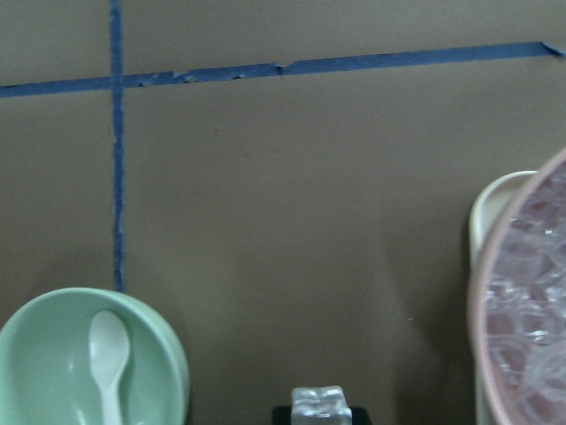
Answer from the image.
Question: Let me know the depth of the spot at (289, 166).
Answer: 29.9 centimetres

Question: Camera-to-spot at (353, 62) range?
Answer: 29.4 centimetres

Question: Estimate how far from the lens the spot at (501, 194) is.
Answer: 27.2 centimetres

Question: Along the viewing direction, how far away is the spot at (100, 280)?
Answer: 31.9 centimetres

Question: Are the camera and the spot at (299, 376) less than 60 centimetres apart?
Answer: yes

